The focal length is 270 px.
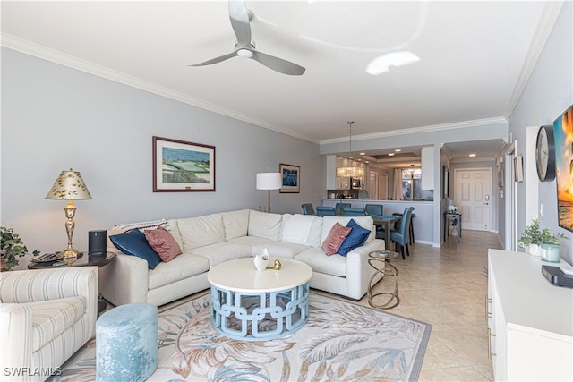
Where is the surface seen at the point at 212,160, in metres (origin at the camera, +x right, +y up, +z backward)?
(-1.22, 0.50, -4.43)

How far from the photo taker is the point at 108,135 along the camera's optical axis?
3.18 m

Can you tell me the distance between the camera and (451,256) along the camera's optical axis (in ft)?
17.0

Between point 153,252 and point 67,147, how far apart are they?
1.45 metres

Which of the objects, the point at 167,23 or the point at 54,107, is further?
the point at 54,107

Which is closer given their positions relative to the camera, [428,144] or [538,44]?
[538,44]

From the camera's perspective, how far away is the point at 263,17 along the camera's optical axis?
2119mm

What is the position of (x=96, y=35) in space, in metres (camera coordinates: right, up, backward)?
(-1.73, 1.41, -2.43)

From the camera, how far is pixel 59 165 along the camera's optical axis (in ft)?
9.18

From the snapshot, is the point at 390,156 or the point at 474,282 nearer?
the point at 474,282

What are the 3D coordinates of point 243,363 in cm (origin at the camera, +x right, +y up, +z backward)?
(-31, -125, -194)

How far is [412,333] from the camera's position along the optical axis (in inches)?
92.2

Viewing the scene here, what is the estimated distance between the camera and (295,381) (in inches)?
68.9

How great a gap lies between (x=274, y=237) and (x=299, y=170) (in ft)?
8.68

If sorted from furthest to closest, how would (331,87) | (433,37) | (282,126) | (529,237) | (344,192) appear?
(344,192)
(282,126)
(331,87)
(433,37)
(529,237)

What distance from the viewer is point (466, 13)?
6.79 ft

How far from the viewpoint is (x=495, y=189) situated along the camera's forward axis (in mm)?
8164

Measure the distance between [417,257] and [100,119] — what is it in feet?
17.8

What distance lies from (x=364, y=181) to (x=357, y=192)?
2.18 ft

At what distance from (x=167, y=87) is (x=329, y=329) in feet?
11.7

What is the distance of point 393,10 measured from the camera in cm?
202

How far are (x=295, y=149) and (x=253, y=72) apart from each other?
3.43 m

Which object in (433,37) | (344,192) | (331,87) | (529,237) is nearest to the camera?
(529,237)
